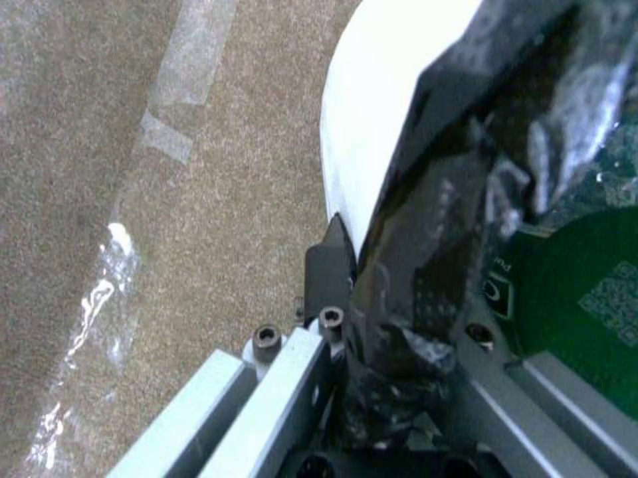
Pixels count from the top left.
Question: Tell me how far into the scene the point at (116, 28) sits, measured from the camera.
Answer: 312 mm

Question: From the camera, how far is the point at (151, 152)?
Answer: 314 mm

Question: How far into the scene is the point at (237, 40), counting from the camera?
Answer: 340 mm

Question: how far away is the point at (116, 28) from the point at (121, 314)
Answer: 208 mm

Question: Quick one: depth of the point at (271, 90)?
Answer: 346 mm

